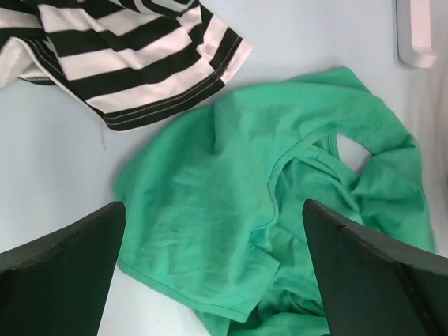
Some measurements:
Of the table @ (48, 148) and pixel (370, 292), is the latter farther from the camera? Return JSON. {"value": false}
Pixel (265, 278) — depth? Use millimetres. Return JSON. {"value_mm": 300}
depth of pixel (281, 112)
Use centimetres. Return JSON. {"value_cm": 31.9}
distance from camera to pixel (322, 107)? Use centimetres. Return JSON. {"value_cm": 34.0}
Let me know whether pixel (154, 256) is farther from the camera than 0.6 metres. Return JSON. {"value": false}
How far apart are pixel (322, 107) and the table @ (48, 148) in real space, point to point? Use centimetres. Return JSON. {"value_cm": 28.1}
